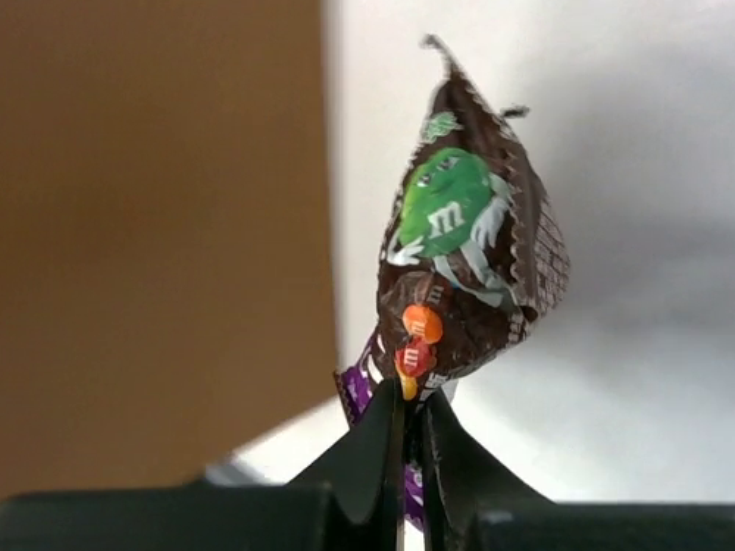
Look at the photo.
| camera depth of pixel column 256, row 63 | 20.0 centimetres. |
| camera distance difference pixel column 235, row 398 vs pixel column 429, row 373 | 13.7 centimetres. |
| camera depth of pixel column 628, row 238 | 16.1 centimetres. |
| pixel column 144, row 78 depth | 17.7 centimetres. |
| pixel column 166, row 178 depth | 19.3 centimetres. |
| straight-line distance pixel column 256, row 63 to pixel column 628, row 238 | 13.2 centimetres. |
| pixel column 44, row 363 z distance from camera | 18.9 centimetres. |
